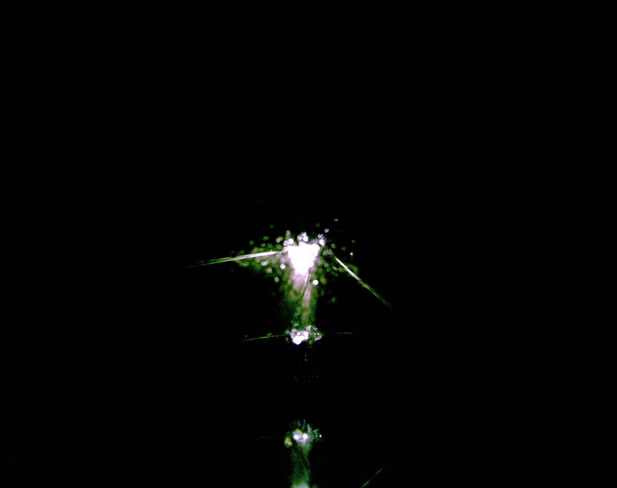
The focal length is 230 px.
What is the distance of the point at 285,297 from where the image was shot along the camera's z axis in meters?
6.61

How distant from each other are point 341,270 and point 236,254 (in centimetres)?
5252

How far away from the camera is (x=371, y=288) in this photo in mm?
7452

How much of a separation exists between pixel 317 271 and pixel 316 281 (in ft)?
12.2

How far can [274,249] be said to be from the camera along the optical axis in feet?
102

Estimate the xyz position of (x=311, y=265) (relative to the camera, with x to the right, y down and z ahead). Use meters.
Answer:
(-0.10, 1.66, 17.29)

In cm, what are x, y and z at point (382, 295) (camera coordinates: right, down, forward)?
(187, 140, 617)

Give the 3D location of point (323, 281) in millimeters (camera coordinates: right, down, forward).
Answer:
(438, 1557, 9379)

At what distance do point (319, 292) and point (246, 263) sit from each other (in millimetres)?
13079

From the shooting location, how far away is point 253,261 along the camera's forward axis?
2067cm

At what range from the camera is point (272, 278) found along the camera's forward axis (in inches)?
390

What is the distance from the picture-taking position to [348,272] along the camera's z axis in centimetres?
1246

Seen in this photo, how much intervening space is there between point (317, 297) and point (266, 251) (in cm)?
2501

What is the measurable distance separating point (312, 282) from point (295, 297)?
2.36m

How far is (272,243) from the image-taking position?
31.1 m

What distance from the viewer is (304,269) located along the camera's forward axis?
14.1m

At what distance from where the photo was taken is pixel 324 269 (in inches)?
544
